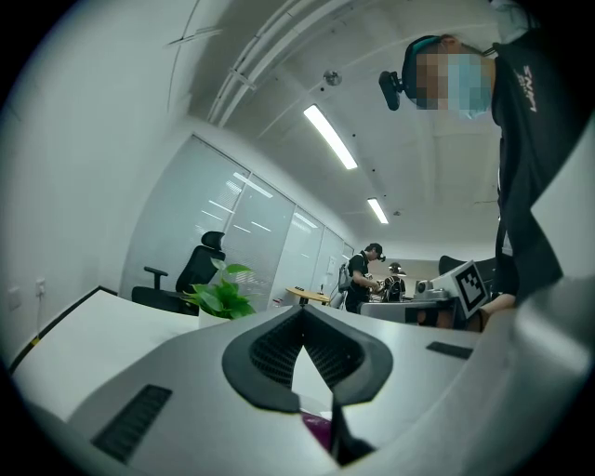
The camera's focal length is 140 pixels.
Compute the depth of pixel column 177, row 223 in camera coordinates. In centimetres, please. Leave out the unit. 145.7
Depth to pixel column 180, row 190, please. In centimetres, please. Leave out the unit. 147.0
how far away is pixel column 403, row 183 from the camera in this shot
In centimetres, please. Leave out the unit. 281.6
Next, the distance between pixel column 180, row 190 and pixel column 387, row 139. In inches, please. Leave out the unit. 136.5
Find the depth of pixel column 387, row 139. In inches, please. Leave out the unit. 80.6
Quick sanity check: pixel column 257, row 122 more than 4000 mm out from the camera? Nope
